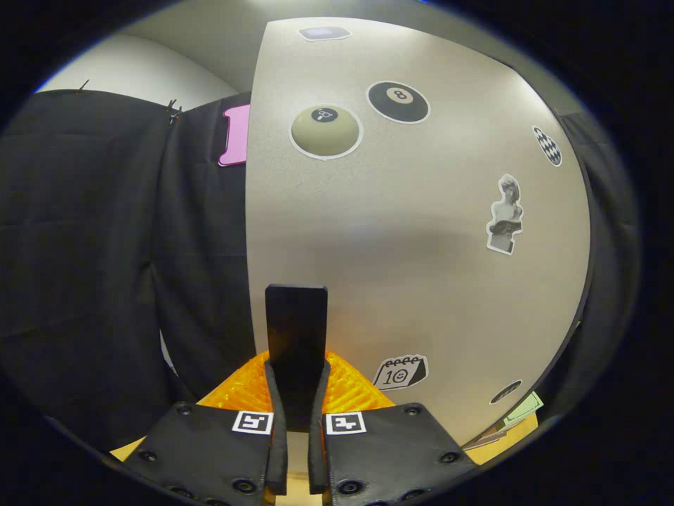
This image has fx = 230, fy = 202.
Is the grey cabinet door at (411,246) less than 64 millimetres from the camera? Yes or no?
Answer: No.
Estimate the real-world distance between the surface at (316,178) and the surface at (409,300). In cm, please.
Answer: Roughly 11.2 centimetres.
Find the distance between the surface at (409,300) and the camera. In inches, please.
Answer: Roughly 5.7 inches.
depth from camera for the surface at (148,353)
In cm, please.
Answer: Roughly 63.3 centimetres.
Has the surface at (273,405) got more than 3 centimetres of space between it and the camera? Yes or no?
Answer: Yes.
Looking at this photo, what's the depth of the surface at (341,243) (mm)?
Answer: Roughly 143 millimetres.
